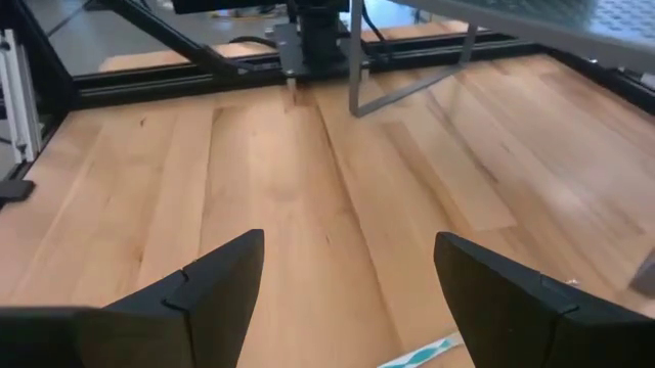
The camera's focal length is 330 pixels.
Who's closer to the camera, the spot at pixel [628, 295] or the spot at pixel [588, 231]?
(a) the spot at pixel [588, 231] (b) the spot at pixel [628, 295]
b
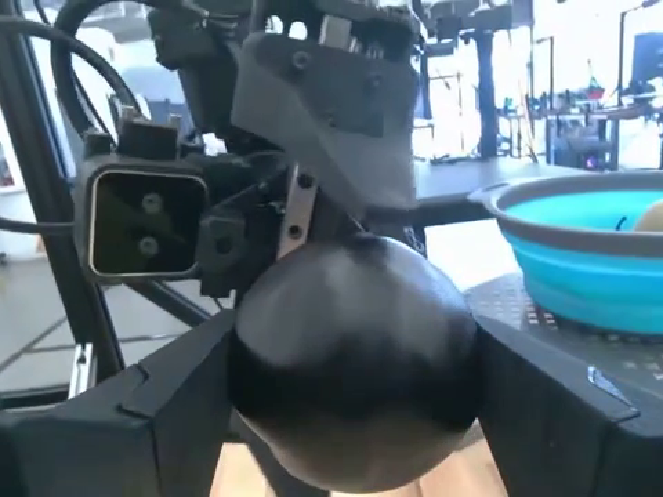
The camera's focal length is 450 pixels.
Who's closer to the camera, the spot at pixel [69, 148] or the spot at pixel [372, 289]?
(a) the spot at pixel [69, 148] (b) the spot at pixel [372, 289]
b
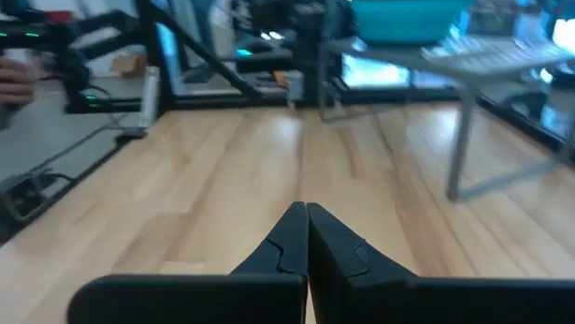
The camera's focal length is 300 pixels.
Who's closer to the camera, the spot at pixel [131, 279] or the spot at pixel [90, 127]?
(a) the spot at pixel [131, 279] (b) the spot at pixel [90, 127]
a
